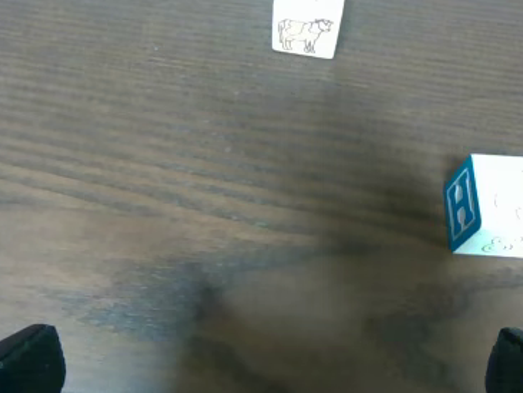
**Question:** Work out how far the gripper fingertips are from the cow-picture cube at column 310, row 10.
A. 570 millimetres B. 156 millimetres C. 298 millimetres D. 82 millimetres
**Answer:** B

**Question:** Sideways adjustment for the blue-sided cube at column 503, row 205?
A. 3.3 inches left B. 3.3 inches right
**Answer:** B

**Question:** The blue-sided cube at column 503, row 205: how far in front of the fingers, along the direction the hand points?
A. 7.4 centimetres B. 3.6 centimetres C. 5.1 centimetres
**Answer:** A

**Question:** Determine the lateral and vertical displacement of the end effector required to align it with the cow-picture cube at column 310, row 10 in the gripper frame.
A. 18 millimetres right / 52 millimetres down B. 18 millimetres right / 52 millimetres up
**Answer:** B

